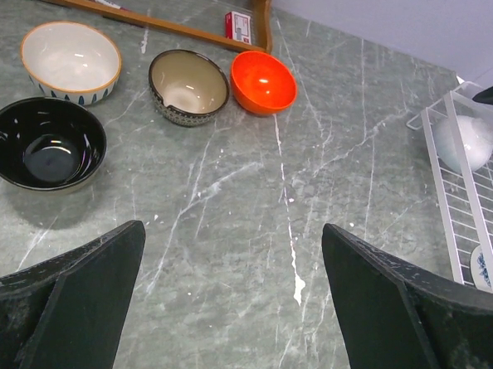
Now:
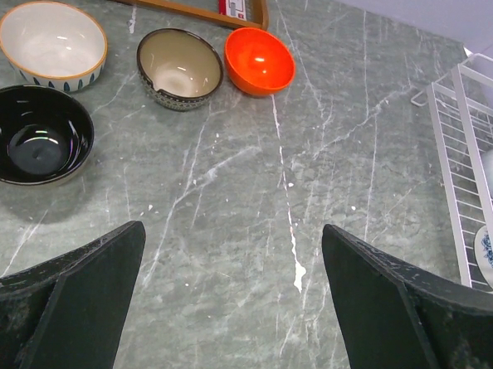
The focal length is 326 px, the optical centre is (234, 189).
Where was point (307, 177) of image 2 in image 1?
[307, 194]
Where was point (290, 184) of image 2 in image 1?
[291, 199]
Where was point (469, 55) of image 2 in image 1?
[461, 83]
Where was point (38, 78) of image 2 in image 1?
[55, 91]
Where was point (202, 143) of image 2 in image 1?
[207, 158]
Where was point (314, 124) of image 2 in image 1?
[315, 143]
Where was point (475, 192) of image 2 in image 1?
[470, 213]
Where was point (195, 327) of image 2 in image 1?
[196, 336]
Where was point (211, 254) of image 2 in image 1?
[213, 265]
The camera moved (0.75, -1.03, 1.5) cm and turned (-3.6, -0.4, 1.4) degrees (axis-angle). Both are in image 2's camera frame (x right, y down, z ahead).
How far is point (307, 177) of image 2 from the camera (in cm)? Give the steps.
Match in image 1: (307, 194)
Lens distortion: small
With the camera's turn undone = (307, 194) rotated by (3.6, 0.4, -1.4) degrees = (309, 172)
Shift in y = 172 - 177 = -5 px, too small to triangulate
Depth ≈ 49.4 cm
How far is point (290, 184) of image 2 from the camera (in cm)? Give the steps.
Match in image 1: (291, 199)
Lens distortion: small
With the camera's turn undone = (291, 199) rotated by (3.6, 0.4, -1.4) degrees = (293, 177)
Shift in y = 177 - 184 = -7 px, too small to triangulate
Depth ≈ 47.9 cm
